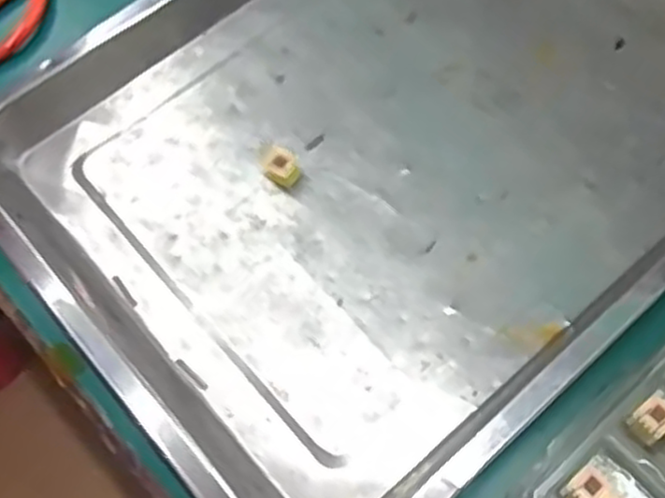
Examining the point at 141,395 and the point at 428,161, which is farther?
the point at 428,161

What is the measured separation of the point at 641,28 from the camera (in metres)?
0.375

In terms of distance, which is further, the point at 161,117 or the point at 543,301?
the point at 161,117

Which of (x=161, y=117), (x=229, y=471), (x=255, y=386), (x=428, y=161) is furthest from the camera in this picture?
(x=161, y=117)

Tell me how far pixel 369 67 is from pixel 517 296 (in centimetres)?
14.8

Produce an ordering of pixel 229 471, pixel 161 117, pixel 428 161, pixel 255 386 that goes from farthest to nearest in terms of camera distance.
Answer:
pixel 161 117 > pixel 428 161 > pixel 255 386 > pixel 229 471

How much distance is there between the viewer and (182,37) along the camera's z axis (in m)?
0.403

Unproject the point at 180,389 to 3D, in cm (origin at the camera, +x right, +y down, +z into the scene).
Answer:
(-6.1, 6.0, 31.5)

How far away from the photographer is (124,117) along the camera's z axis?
0.395m

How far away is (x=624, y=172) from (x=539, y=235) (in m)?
0.055

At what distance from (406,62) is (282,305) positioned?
145mm

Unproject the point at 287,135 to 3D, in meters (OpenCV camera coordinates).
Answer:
(-0.020, -0.055, 0.378)

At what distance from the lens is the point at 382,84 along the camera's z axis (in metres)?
0.380

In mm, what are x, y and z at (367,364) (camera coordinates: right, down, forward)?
(16, 51, 315)

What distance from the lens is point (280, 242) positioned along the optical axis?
35.0 cm

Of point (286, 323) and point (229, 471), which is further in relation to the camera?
point (286, 323)

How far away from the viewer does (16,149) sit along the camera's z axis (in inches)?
15.14

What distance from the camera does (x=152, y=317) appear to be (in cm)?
34.1

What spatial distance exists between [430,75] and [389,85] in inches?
0.87

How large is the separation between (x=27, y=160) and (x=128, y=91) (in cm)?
5.9

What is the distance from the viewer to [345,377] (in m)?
0.312

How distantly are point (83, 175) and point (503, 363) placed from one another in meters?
0.221

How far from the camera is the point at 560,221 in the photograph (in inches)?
13.14
